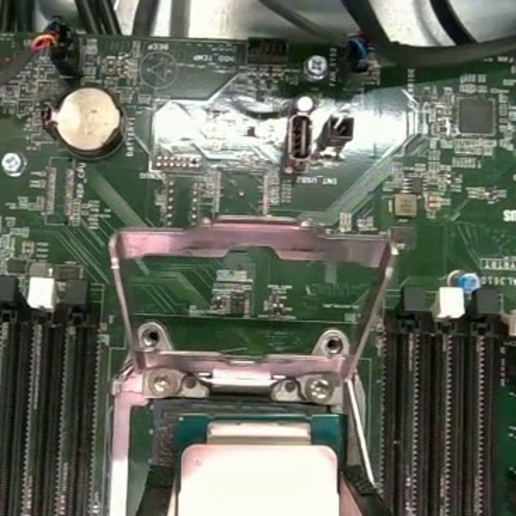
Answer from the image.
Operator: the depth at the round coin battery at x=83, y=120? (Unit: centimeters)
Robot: 17
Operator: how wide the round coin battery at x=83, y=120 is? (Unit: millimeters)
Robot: 22
